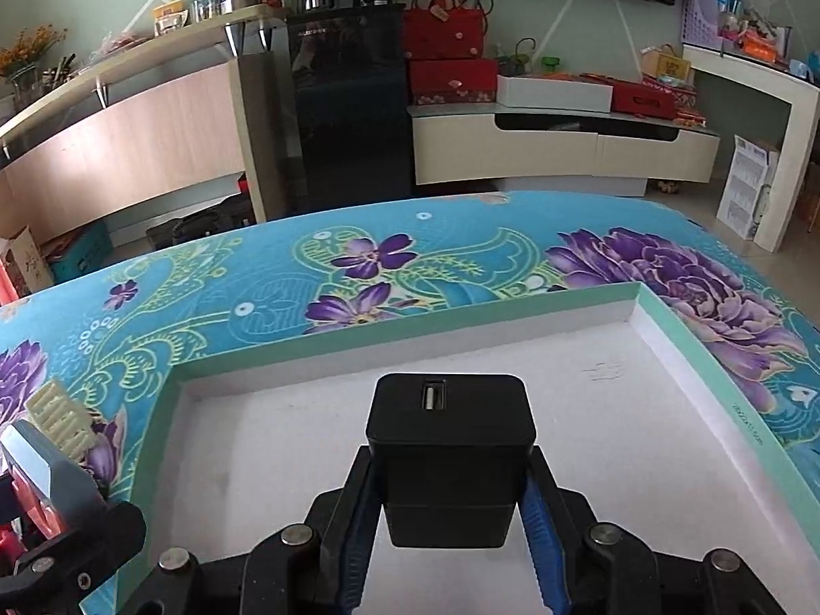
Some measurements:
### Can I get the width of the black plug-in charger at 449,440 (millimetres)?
Probably around 41 mm.

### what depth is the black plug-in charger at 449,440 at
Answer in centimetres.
Roughly 10.4 cm.

